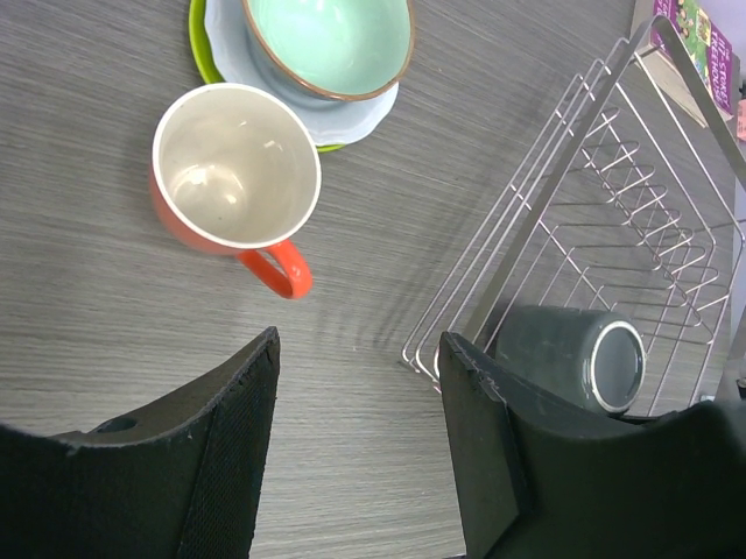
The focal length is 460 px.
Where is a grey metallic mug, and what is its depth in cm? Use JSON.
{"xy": [584, 355], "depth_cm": 34.4}
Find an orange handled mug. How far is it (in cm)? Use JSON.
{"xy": [237, 169], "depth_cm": 31.2}
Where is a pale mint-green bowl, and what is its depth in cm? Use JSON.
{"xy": [340, 49], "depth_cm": 34.3}
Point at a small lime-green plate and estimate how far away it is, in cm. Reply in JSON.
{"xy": [198, 37], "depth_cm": 29.7}
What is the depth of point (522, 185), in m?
0.426
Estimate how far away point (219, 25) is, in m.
0.299
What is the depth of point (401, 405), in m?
0.383
